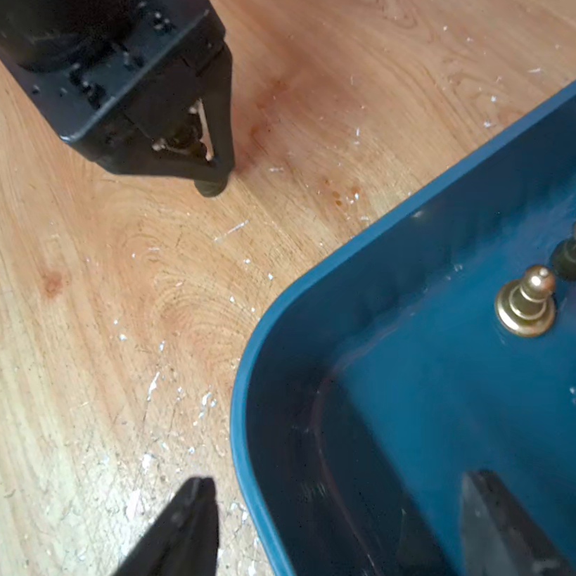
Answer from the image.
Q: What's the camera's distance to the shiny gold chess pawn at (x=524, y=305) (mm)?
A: Estimated at 208 millimeters.
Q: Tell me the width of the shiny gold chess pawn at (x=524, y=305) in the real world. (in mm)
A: Somewhere near 25 millimeters.
